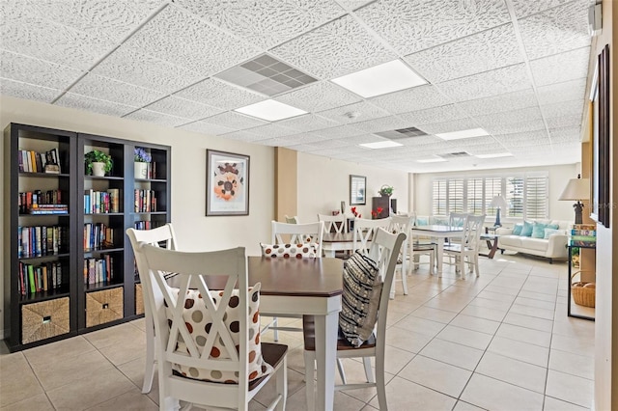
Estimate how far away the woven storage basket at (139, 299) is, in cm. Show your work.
Endpoints: (138, 283), (139, 315)
True size ≈ 34.3 cm
Size in pixels = √((139 − 138)² + (315 − 283)²) = 32 px
Focal length ≈ 320 px
Depth = focal length × true size ÷ size in pixels = 320 × 34.3 ÷ 32 = 343.0 cm
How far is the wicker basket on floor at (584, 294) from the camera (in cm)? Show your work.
Endpoints: (583, 281), (583, 307)
True size ≈ 28.7 cm
Size in pixels = 307 − 281 = 26 px
Depth = focal length × true size ÷ size in pixels = 320 × 28.7 ÷ 26 = 353.2 cm
